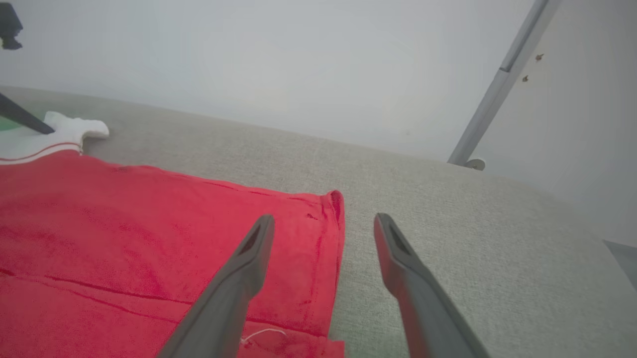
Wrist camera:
In camera coordinates, pixel 477,83 has a depth of 44.9 cm.
Seen from the camera, pixel 481,314 lies at a depth of 19.7 cm.
Seen from the camera, pixel 350,131 lies at a depth of 54.8 cm.
As the crow flies, pixel 422,41 to pixel 132,175 is 46.8 cm.
The distance from the camera to pixel 422,41 exceeds that to pixel 132,175 by 17.3 cm.
The camera depth at pixel 343,13 is 40.8 cm.
Measured in 3D, the distance from pixel 350,131 to pixel 313,238 is 37.7 cm.
The camera depth at pixel 313,238 is 21.3 cm.
